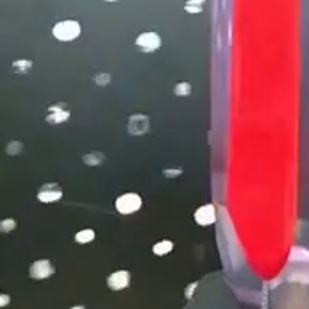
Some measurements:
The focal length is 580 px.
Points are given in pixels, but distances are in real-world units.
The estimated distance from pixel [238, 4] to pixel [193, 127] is 10.9 cm.
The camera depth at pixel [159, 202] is 18.8 cm.
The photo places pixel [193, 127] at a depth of 18.6 cm.
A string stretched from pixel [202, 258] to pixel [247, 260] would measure 10.5 cm.
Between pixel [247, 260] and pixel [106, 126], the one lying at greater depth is pixel [106, 126].
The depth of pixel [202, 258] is 18.7 cm.
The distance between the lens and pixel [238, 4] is 7.8 cm.
